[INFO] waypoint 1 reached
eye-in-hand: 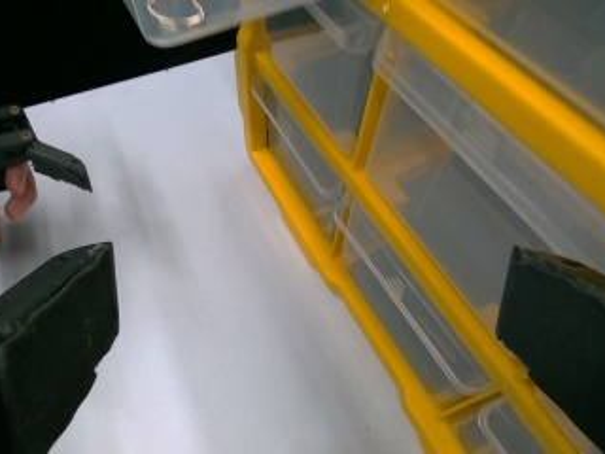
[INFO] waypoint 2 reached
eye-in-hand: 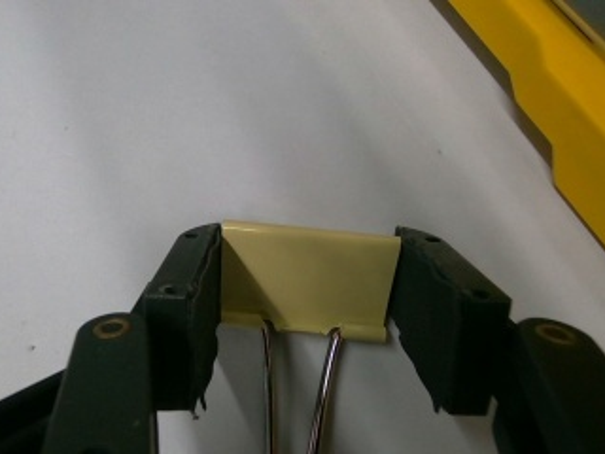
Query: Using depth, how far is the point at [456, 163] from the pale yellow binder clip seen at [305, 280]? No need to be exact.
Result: 7cm
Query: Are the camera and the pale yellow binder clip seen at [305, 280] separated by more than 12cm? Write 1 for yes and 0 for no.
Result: 0
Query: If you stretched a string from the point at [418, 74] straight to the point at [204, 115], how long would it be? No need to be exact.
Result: 7cm
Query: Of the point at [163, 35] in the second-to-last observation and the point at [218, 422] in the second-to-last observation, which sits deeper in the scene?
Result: the point at [218, 422] in the second-to-last observation
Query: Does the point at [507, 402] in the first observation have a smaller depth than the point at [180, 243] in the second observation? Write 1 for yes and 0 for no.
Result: 0
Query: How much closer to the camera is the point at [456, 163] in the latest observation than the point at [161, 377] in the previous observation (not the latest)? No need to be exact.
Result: 15cm
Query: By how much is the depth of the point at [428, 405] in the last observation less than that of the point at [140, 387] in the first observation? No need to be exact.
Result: 17cm
